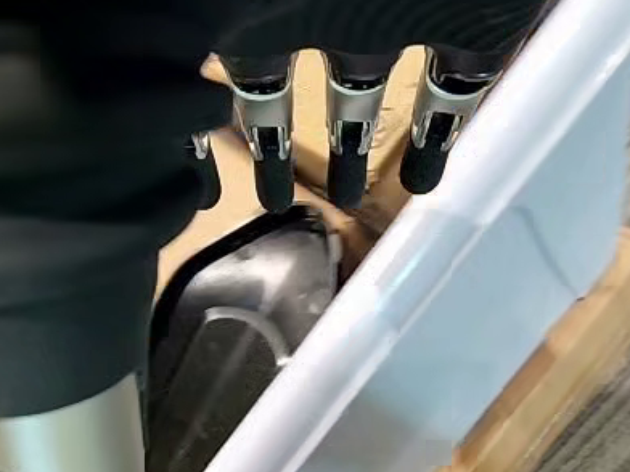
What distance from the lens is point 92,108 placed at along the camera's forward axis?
4.7 cm

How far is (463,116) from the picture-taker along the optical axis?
13.6cm

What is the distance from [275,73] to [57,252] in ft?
0.31

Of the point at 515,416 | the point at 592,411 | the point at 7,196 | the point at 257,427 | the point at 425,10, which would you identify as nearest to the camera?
the point at 7,196

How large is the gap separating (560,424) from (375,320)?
1.490 feet

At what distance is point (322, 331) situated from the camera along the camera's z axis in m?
0.18

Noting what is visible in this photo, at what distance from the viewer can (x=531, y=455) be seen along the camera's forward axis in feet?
1.69

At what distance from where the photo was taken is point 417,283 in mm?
174

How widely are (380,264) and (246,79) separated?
0.247ft

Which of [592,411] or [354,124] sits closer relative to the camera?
[354,124]

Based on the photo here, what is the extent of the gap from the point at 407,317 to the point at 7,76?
15.1 centimetres

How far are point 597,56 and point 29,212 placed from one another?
7.03 inches

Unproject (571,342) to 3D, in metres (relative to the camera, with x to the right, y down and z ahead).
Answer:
(0.217, 0.091, 0.421)

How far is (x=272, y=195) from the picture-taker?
168mm

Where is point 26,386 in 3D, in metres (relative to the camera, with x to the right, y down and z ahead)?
(-0.034, 0.018, 0.060)

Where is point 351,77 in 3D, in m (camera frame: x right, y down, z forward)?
(0.010, -0.041, 0.138)

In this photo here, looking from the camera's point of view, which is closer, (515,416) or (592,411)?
(515,416)

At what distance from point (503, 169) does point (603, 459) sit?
1.632ft

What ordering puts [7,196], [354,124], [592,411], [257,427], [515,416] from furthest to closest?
[592,411] → [515,416] → [257,427] → [354,124] → [7,196]

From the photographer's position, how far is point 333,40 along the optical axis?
85mm

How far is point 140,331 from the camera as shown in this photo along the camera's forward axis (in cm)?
6.6

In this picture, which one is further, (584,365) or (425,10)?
(584,365)

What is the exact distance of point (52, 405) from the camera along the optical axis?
0.06 meters
